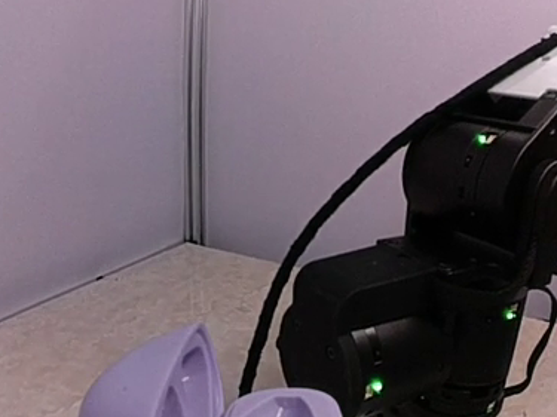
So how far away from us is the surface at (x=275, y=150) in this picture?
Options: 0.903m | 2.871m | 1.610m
0.903m

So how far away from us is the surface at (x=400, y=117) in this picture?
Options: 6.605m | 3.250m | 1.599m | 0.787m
0.787m

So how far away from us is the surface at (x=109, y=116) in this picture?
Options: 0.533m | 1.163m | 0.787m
0.787m

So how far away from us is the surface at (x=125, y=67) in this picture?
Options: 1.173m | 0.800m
0.800m

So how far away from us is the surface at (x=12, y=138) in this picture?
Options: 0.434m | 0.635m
0.635m

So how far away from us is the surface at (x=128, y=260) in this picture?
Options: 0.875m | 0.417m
0.875m

